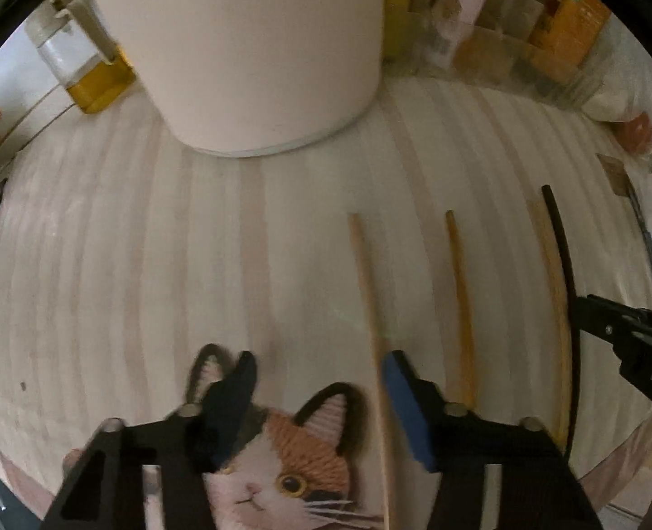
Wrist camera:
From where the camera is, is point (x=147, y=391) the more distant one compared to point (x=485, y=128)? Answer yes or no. No.
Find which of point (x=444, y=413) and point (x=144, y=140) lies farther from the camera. Point (x=144, y=140) is more distant.
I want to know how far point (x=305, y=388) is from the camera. The depth is 0.122m.
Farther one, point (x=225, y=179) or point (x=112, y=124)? Point (x=112, y=124) is further away.
